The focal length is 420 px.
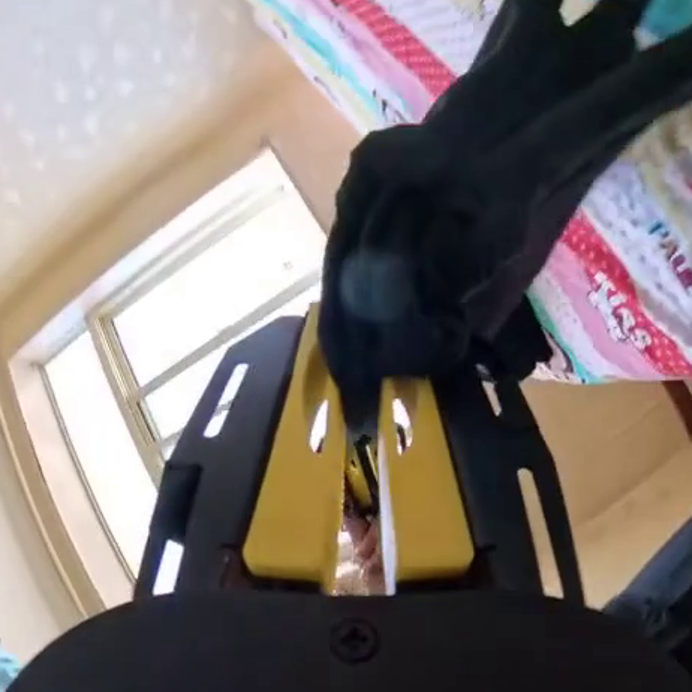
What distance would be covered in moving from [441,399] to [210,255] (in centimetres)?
218.2

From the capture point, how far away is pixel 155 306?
86.12 inches

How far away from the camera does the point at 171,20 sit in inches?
46.77

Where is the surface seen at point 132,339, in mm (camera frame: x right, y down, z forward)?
(-1221, -27, 2233)

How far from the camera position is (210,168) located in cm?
182.9

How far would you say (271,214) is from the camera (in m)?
2.004

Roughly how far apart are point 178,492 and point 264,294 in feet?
6.574

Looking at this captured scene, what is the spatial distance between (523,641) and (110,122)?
6.639 ft

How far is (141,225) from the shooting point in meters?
1.924

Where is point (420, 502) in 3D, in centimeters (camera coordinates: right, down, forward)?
(1.3, 2.7, 7.0)

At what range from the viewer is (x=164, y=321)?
2176 mm

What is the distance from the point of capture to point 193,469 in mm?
76

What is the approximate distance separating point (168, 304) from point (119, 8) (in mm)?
1475

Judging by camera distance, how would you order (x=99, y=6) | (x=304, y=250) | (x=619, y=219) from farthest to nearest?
(x=304, y=250), (x=99, y=6), (x=619, y=219)

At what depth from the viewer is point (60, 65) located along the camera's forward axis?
109.8 centimetres

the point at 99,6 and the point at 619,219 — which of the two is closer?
the point at 619,219

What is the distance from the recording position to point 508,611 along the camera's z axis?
0.048 m

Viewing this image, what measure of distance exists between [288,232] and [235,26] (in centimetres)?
97.4

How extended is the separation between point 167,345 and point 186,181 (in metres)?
0.870

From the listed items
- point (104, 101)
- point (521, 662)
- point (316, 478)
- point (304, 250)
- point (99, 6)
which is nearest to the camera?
point (521, 662)

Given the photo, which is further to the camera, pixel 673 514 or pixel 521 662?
pixel 673 514

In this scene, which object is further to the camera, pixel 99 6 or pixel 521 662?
pixel 99 6

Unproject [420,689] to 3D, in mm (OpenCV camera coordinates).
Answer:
(9, 42, 41)
